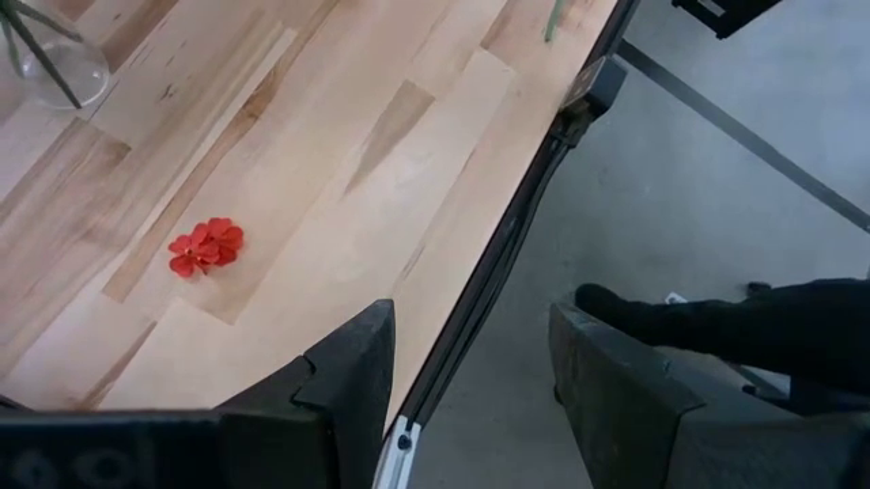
**How far does the stem at pixel (64, 88) lie from the point of view of this shot? Use a full sentence.**
From where the picture was taken, the stem at pixel (64, 88) is about 31.8 centimeters away.

**What is the real-world size of the stray red bloom at pixel (207, 249) at its longest? Use a full sentence.**
From one end to the other, the stray red bloom at pixel (207, 249) is roughly 5.2 centimeters.

**what depth is the vase at
Use a full sentence.**
The vase has a depth from the camera of 32.3 centimeters.

